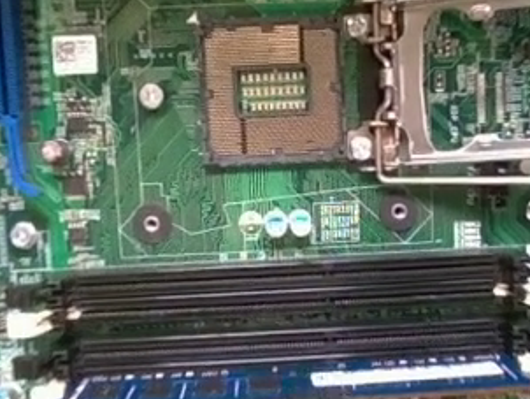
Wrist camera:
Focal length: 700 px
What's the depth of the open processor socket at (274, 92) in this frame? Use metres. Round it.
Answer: 0.21 metres from the camera.
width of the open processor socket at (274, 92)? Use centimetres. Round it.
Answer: Best guess: 4 centimetres.
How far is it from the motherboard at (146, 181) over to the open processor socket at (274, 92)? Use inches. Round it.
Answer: It's about 2 inches.
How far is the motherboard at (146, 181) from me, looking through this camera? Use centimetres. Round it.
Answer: Somewhere near 21 centimetres.
